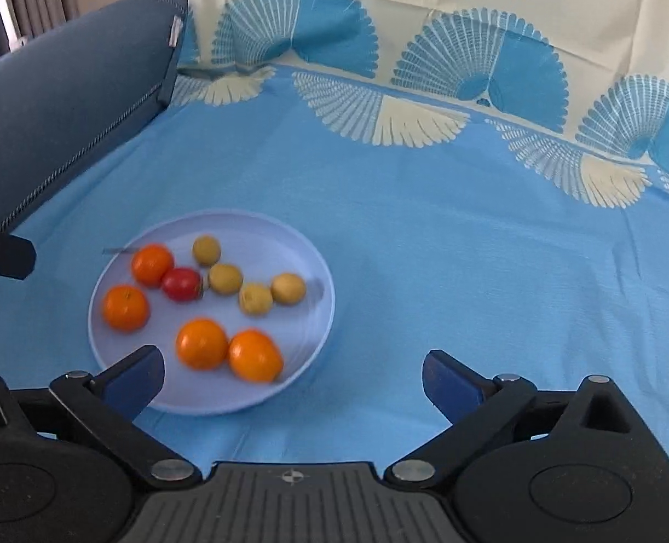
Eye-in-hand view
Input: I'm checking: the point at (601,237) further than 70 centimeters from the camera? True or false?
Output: false
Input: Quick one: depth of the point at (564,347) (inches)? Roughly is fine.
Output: 12
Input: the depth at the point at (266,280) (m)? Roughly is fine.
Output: 0.34
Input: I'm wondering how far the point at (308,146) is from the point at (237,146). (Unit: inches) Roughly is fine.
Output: 3
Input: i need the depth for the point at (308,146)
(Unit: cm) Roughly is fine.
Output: 47
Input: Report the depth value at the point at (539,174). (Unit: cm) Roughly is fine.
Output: 47
